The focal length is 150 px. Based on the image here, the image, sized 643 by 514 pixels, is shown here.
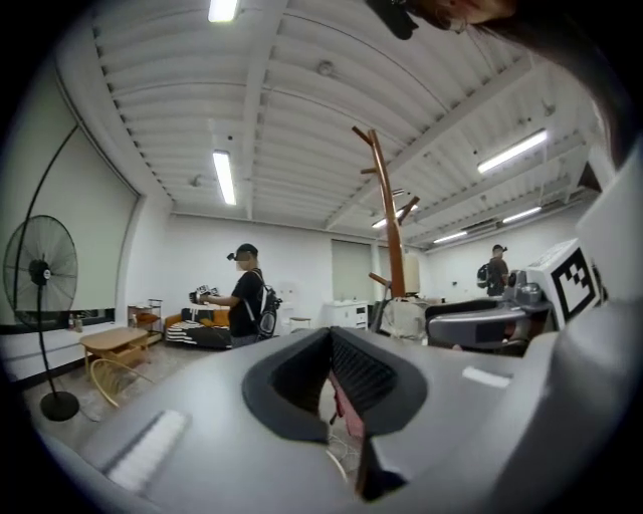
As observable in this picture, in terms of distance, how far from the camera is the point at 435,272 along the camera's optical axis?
4.77 meters

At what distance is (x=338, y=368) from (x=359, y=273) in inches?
170.62

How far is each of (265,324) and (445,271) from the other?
5762mm

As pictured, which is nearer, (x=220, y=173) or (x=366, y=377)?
(x=366, y=377)

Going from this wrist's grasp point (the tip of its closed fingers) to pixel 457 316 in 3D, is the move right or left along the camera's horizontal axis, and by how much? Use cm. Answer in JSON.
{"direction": "right", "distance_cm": 12.6}

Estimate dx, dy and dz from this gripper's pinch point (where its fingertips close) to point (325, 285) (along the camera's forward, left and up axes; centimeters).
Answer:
(360.1, 0.1, -72.3)

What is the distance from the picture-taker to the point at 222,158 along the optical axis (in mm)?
1308

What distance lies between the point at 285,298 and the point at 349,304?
1.44 meters

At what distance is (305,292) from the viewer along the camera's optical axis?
11.440 feet

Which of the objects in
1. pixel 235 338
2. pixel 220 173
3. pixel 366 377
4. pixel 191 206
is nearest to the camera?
pixel 366 377

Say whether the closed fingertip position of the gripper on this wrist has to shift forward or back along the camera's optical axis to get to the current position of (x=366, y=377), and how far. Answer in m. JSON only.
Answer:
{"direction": "back", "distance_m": 0.041}

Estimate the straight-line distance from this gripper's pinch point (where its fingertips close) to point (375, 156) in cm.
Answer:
55.2

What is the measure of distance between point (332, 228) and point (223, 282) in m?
2.89

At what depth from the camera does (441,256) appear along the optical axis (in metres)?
4.62

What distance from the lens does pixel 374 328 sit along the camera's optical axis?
35.9 centimetres

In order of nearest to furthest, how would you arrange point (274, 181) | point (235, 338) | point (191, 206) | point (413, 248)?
point (235, 338) → point (274, 181) → point (191, 206) → point (413, 248)

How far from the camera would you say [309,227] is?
12.105ft

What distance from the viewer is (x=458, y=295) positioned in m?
3.96

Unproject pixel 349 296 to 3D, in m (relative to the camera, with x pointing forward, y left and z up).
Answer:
(3.968, -0.658, -1.142)

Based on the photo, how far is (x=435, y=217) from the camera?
3.44 metres

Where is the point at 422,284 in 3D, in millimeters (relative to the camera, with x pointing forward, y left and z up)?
(4910, -3563, -1102)

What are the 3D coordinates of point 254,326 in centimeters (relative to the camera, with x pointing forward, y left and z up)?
(108.5, 56.3, -58.3)

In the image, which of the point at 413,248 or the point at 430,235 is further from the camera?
the point at 413,248

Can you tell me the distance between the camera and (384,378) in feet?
0.21

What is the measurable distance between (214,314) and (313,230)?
3011mm

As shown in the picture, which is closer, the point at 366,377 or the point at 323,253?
the point at 366,377

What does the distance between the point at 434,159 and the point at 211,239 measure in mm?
4381
